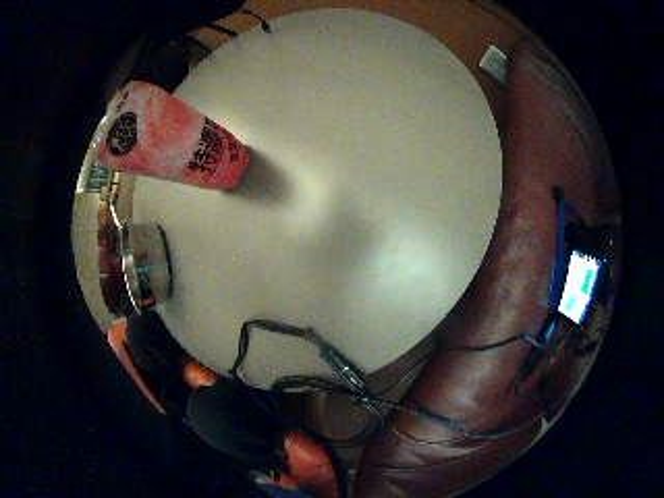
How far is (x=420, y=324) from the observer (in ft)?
0.366

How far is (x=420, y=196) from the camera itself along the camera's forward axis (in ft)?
0.358

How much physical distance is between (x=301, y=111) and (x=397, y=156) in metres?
0.104

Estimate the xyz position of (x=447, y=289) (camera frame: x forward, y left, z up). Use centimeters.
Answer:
(10.7, -8.9, -4.0)

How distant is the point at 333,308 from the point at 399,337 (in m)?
0.063

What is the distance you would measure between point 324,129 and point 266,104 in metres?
0.089

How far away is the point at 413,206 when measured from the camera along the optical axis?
11.1 centimetres

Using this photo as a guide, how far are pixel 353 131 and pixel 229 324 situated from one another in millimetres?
243

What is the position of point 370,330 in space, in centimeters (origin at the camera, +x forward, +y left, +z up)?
(12.0, -2.8, -7.7)

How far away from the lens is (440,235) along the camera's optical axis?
0.107 m

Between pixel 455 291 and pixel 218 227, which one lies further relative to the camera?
pixel 218 227

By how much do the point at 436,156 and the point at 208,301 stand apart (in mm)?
287

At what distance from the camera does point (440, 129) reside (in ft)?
0.334

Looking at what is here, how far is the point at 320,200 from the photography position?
0.407 ft

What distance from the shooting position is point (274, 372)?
0.141m

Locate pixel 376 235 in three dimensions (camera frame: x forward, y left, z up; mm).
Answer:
(117, -30, 3)

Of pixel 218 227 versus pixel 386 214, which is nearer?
pixel 386 214

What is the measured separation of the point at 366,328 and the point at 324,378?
82 mm

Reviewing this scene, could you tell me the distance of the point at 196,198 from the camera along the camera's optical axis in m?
0.151

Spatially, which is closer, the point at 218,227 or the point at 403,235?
the point at 403,235

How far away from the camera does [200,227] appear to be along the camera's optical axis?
0.151 meters
